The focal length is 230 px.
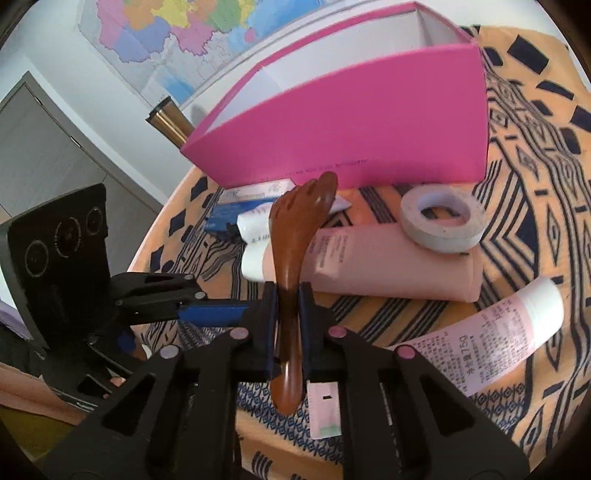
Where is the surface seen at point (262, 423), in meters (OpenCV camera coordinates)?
(-0.016, 0.130, 0.114)

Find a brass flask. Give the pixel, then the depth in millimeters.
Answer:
(170,122), 443 millimeters

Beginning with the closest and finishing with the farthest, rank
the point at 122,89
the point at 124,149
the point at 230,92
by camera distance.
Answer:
the point at 230,92 < the point at 122,89 < the point at 124,149

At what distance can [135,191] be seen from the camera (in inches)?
47.60

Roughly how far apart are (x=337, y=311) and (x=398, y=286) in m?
0.046

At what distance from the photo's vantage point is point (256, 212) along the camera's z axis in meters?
0.172

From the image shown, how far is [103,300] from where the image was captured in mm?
108

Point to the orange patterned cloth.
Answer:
(547, 207)

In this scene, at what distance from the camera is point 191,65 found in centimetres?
41.0

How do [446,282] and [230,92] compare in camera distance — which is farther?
[230,92]

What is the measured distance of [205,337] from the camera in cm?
18.9

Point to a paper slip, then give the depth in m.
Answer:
[325,410], 0.099 m

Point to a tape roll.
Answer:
(441,218)

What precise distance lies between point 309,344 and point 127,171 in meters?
1.531

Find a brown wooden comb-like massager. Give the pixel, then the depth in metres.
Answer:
[296,236], 0.119 metres

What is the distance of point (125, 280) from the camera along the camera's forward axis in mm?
138

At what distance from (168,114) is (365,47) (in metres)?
0.439

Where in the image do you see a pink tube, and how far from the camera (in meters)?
(388, 262), 0.119 meters

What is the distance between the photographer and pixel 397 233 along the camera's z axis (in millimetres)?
125

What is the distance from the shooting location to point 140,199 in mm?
1240

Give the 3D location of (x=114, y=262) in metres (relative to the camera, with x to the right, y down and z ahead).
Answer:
(-1.065, 0.187, 1.101)

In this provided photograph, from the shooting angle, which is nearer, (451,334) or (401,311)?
(451,334)

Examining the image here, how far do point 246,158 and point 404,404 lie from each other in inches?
8.41
